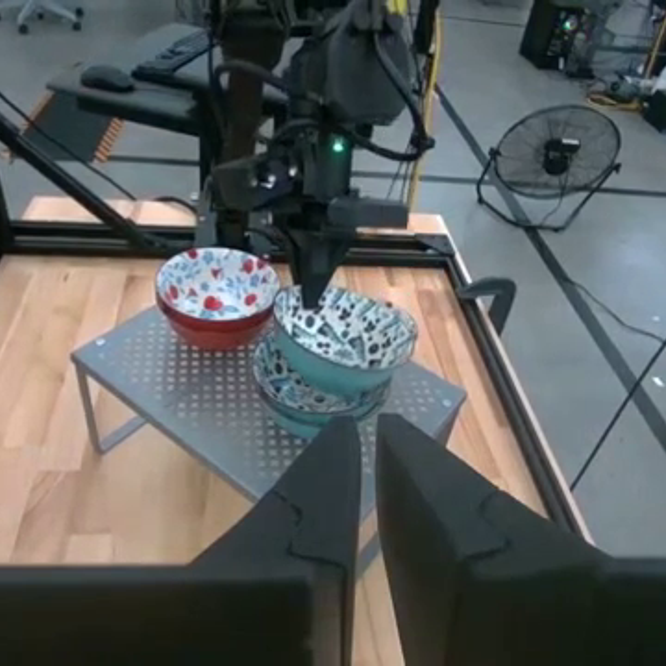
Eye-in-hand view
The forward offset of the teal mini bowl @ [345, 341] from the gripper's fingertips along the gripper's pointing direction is 39.1 centimetres.
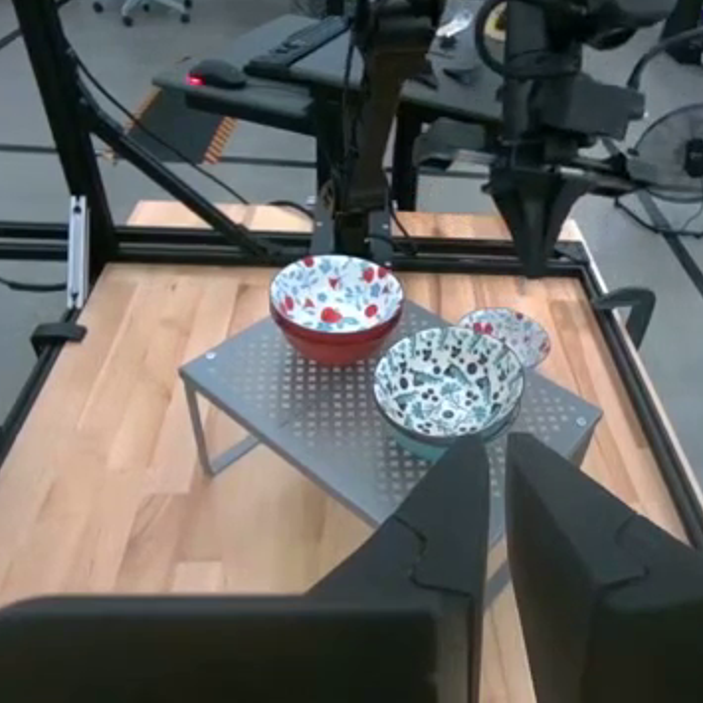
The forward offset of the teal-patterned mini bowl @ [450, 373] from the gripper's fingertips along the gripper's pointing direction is 36.9 centimetres.
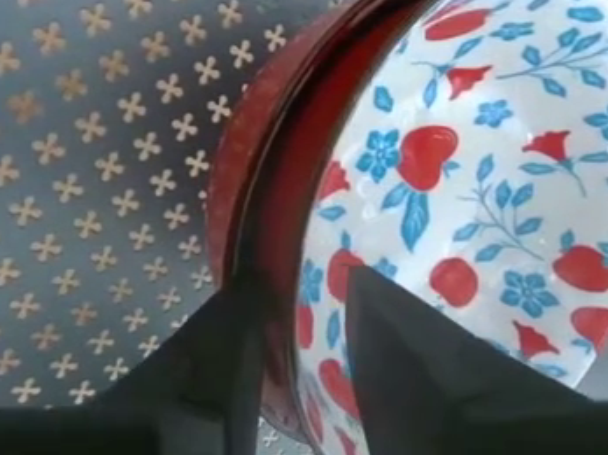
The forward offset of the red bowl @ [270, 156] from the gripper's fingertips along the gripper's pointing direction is 0.5 centimetres.
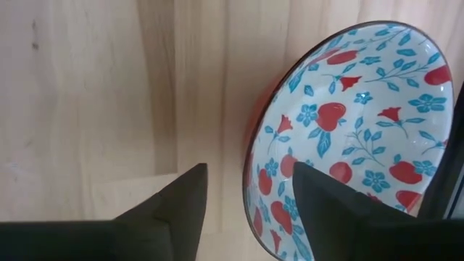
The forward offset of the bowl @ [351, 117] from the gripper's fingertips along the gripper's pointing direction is 4.7 centimetres.
